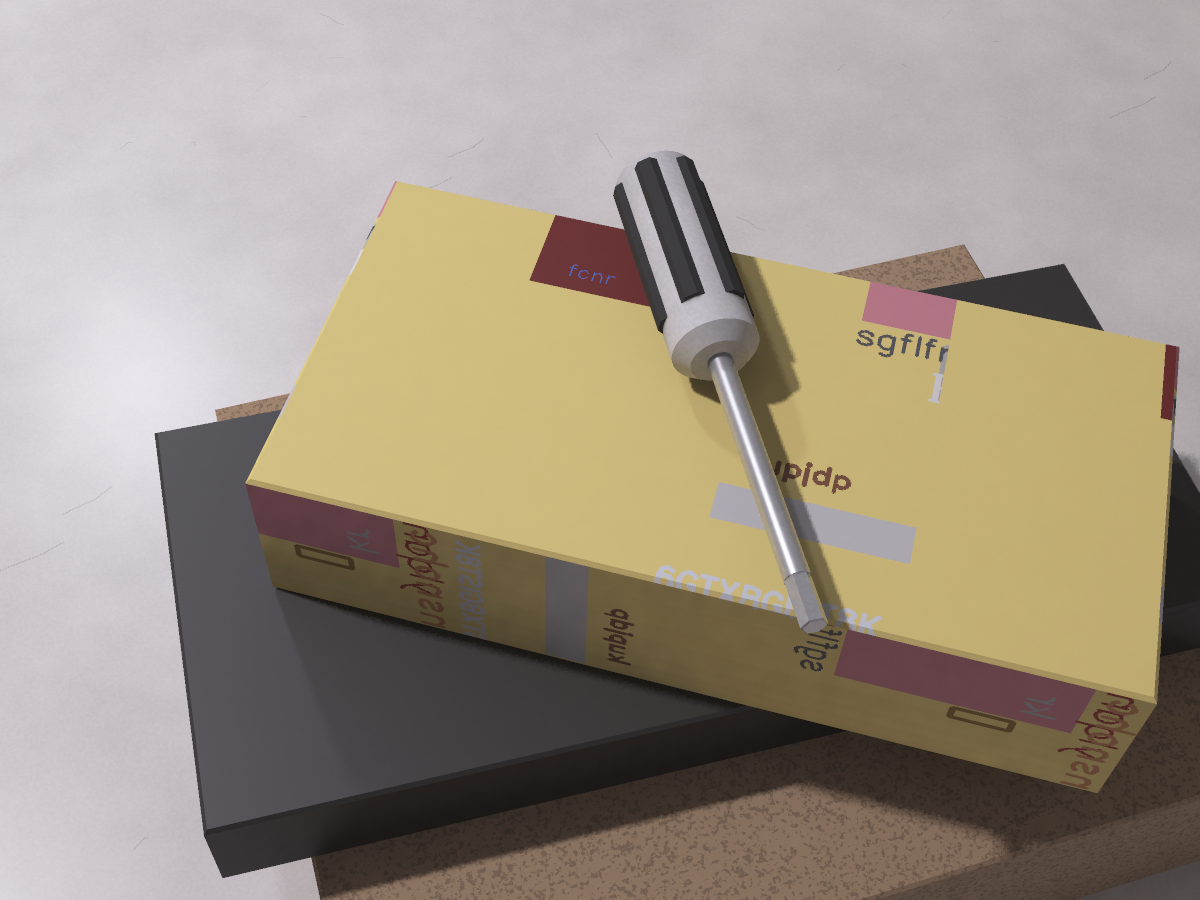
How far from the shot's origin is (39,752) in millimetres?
384

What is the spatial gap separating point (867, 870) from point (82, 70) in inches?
14.83

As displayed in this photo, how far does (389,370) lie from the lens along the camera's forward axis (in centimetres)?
31.7

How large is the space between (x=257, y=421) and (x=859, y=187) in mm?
234

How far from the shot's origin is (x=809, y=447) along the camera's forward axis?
0.308m

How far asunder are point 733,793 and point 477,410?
3.84 inches

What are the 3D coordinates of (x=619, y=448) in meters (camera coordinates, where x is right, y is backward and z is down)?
(0.004, -0.307, 0.000)

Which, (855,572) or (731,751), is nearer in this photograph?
(855,572)

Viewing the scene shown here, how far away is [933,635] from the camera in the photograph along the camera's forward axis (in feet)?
0.932

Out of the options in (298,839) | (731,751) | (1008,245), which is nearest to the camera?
(298,839)

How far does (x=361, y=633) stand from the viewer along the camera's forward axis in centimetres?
32.6

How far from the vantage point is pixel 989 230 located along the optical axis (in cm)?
49.8

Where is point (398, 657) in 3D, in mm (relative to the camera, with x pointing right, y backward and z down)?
(-41, -323, 42)

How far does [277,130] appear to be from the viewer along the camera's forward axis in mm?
516

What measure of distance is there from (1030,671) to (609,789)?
9.6 cm

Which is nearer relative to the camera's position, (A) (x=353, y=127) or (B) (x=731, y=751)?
(B) (x=731, y=751)

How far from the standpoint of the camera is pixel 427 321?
1.067 ft
